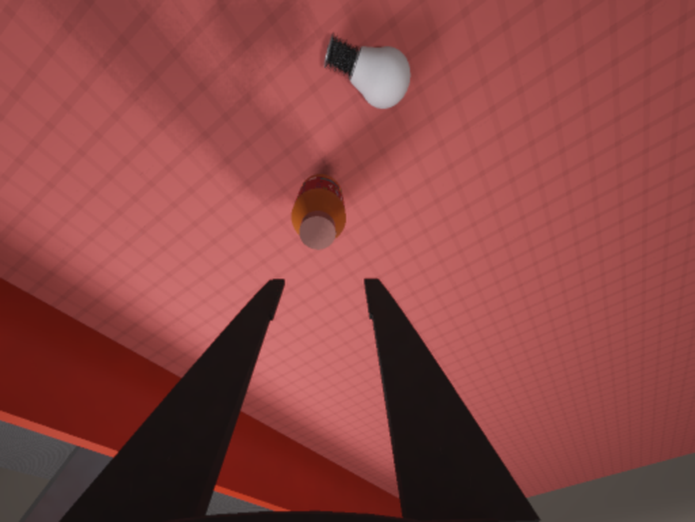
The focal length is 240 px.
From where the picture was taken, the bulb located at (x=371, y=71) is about 20 centimeters away.
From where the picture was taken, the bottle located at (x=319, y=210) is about 21 centimeters away.
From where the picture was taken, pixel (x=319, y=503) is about 56 centimeters away.
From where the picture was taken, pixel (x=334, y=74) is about 23 centimeters away.
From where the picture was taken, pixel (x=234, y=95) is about 24 centimeters away.
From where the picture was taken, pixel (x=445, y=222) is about 32 centimeters away.
